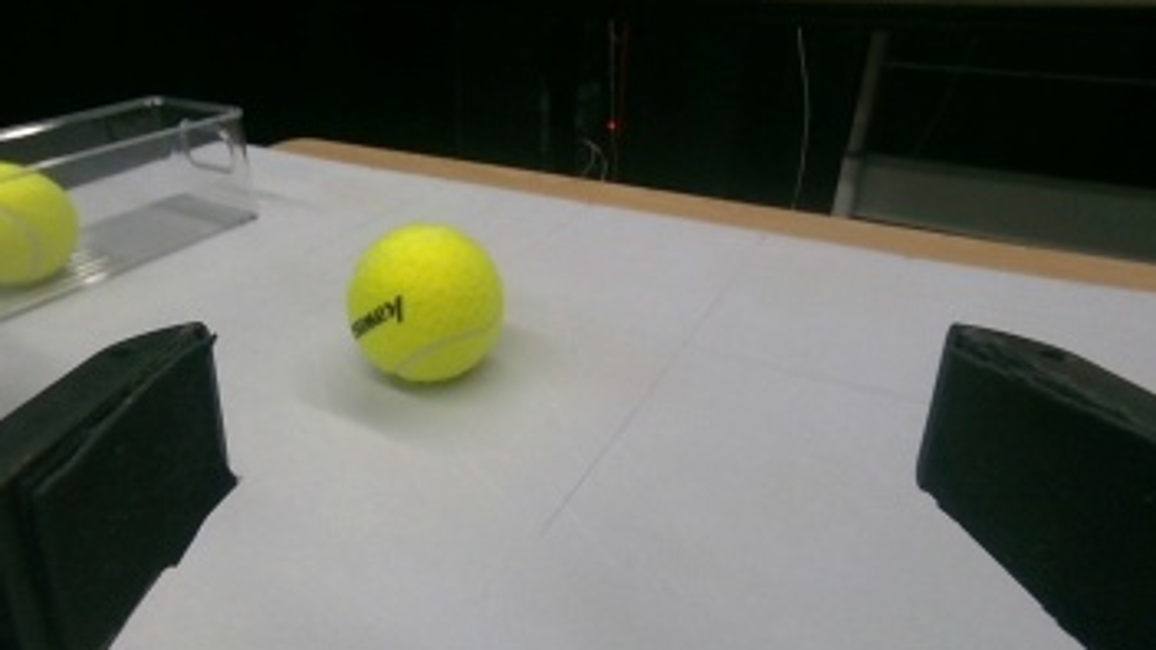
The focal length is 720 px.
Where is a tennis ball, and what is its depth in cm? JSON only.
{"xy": [428, 287], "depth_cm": 27.3}
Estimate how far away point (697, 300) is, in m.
0.37
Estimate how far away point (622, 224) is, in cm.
46.1
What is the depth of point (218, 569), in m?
0.22
